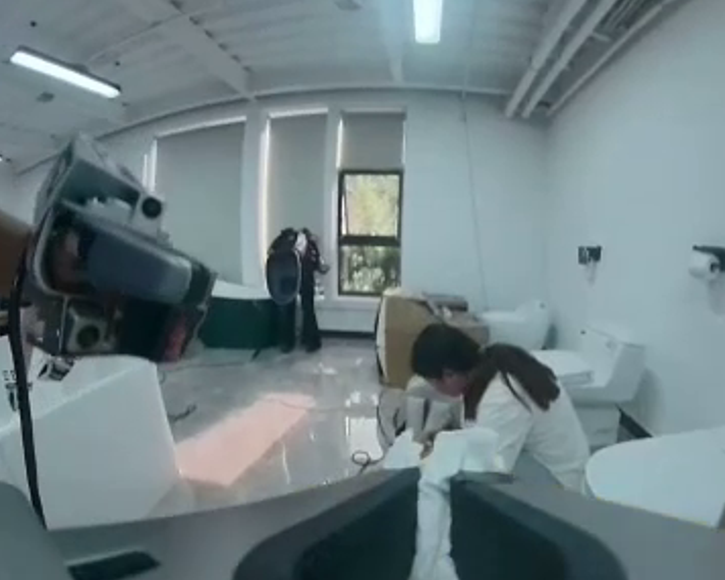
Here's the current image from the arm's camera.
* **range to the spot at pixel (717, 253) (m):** 0.651
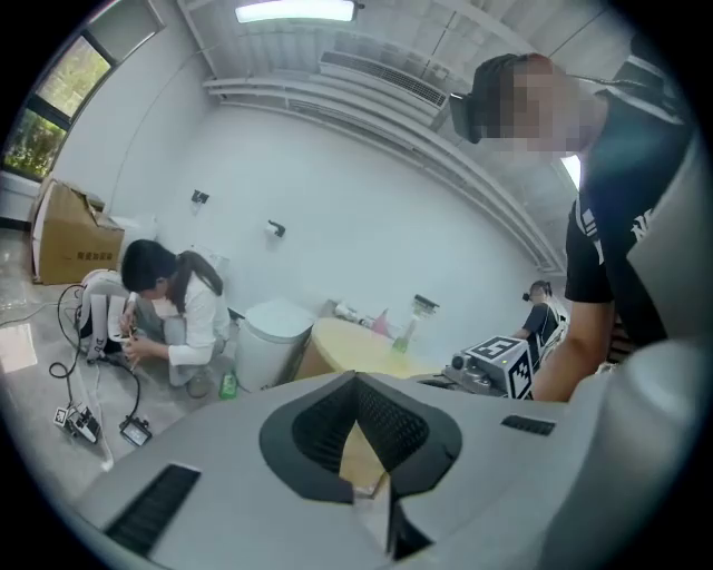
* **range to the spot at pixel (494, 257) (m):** 1.768
